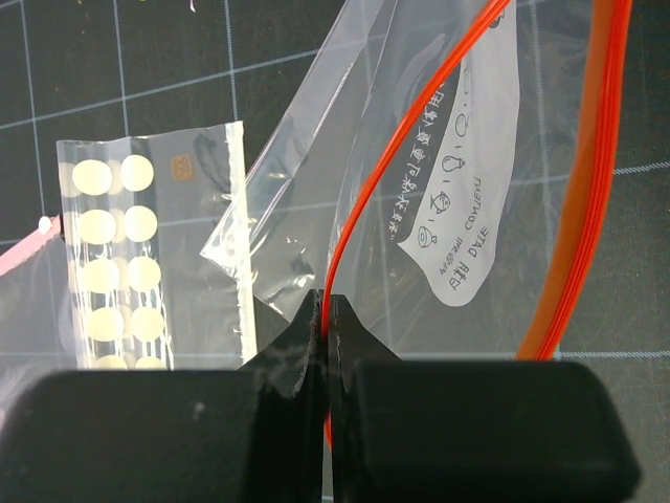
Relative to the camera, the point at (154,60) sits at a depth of 329 mm.
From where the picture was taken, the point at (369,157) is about 274 mm away.
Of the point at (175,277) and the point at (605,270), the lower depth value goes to the point at (605,270).
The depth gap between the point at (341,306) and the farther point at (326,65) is 161 mm.
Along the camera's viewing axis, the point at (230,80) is 309 mm out.
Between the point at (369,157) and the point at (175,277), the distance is 182 mm.
